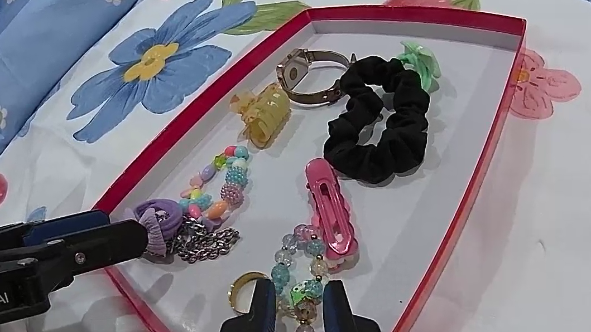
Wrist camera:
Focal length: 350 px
Query: A robot must reject the incorrect claim about distance to the camera. Which does it reject: the watch is nearer or the pink clip is nearer?
Result: the watch is nearer
Query: In a nearest-first ordering of the watch and the pink clip by distance from the camera, would placing the pink clip second be wrong or correct?
Result: wrong
